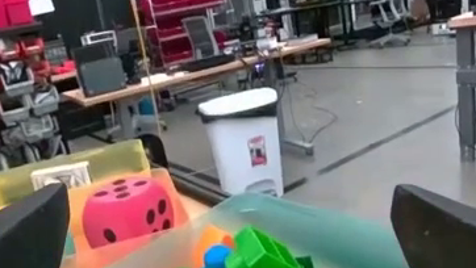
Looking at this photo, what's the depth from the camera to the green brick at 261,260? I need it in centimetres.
31.9
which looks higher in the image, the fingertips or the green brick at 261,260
the fingertips
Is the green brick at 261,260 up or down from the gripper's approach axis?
down
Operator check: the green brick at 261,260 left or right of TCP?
right
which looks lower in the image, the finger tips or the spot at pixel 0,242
the spot at pixel 0,242
